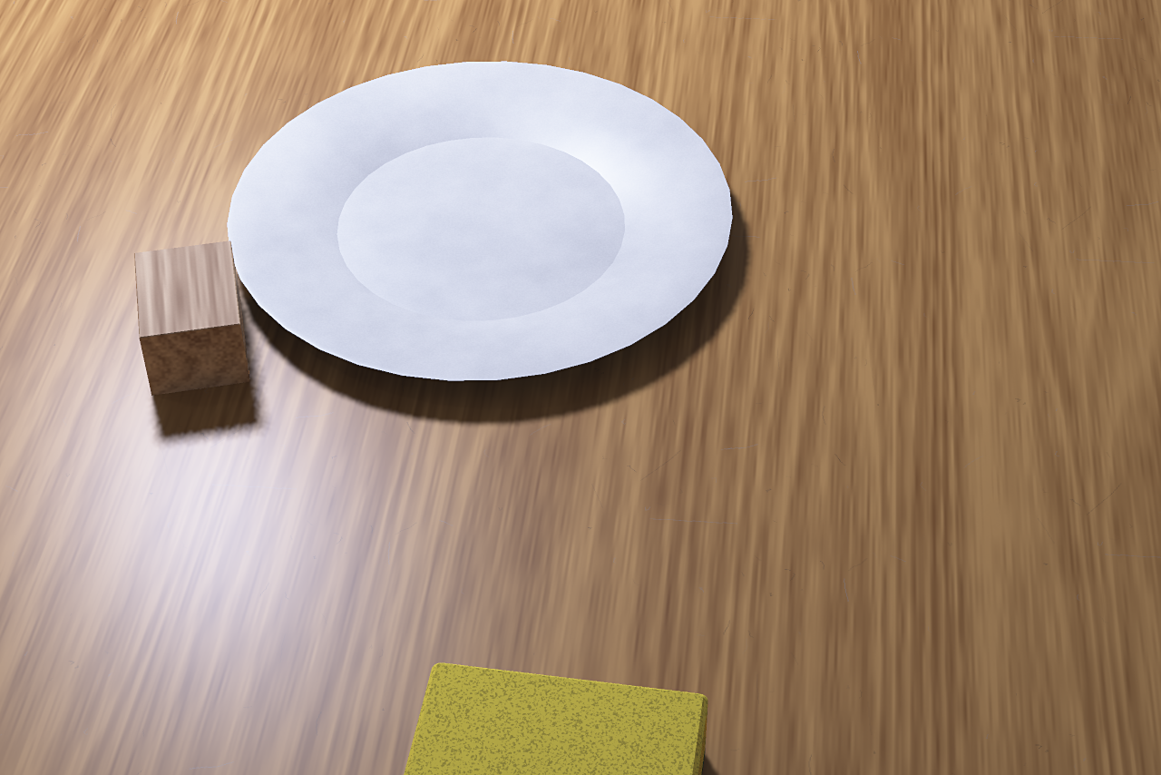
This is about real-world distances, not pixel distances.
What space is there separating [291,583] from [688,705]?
0.626ft

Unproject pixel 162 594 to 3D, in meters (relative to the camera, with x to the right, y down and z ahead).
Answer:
(-0.176, 0.087, 0.849)

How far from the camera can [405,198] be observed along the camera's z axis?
1.03 m

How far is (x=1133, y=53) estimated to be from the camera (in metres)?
1.13

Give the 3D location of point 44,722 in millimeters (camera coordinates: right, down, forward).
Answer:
(-213, 133, 802)

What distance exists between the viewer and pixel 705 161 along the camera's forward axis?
103.5 centimetres

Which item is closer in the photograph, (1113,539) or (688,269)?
(1113,539)

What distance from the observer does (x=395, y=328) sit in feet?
3.13

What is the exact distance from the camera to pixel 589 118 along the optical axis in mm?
1069

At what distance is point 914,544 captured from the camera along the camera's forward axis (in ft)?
2.84

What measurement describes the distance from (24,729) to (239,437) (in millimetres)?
174

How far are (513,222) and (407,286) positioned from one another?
7.0 cm

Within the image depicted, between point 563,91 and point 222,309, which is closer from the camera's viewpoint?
point 222,309

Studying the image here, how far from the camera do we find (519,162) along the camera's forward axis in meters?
1.05

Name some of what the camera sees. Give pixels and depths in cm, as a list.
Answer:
- plate (480,220): 101.9 cm

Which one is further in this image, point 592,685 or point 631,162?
point 631,162

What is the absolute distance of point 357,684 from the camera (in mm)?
815

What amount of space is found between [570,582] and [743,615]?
7.4cm
